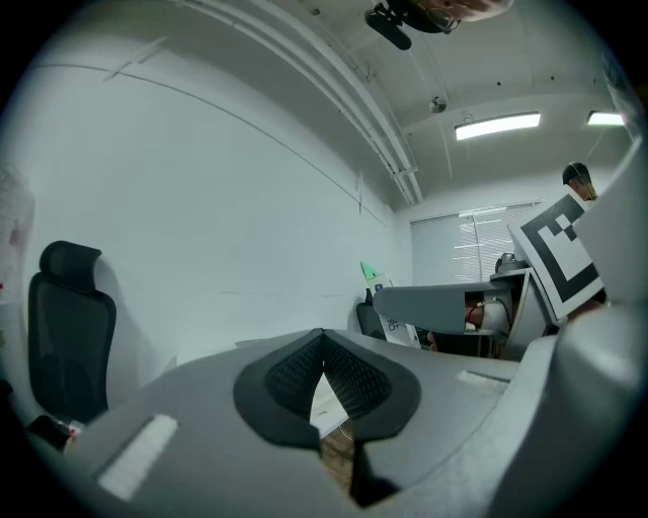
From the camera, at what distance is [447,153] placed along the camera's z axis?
1718mm

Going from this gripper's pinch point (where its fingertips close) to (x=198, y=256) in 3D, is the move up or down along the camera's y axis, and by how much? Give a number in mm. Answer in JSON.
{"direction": "up", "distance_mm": 52}

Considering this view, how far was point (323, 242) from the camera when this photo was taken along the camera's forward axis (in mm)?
1274

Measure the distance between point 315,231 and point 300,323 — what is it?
709 mm

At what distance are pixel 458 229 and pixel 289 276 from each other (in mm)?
2897

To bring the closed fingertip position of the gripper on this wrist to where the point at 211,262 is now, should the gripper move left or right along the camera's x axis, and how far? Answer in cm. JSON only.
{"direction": "left", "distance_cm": 56.5}

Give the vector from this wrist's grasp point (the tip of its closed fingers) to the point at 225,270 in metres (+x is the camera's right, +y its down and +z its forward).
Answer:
(-0.515, 0.020, 0.589)

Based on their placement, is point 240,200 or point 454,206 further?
point 454,206

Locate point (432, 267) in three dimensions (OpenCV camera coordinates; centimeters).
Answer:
(189.6, 20.0, 235.1)

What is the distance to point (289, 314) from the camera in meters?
0.956

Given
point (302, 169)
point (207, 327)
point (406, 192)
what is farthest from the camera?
point (406, 192)

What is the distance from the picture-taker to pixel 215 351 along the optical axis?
596 mm

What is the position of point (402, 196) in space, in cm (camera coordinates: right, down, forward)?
(165.9, -127.3, 293.4)

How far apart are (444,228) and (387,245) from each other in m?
1.179

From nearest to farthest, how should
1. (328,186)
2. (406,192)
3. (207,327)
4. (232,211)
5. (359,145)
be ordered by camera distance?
(207,327) → (232,211) → (328,186) → (359,145) → (406,192)

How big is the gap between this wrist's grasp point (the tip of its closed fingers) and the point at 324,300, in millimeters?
1152

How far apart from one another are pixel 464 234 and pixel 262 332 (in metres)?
3.157

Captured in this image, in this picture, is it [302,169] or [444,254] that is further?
[444,254]

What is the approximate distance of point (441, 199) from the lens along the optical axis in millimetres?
2378

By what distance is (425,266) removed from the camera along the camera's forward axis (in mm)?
2430

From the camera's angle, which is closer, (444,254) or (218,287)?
(218,287)

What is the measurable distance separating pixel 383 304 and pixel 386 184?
338.7 cm

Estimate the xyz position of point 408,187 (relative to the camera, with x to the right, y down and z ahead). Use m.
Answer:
(1.479, -1.214, 2.367)

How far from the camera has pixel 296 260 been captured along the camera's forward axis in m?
1.045

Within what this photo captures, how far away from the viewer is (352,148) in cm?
192.7

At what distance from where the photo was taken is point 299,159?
1139mm

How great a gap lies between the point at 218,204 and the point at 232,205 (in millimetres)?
78
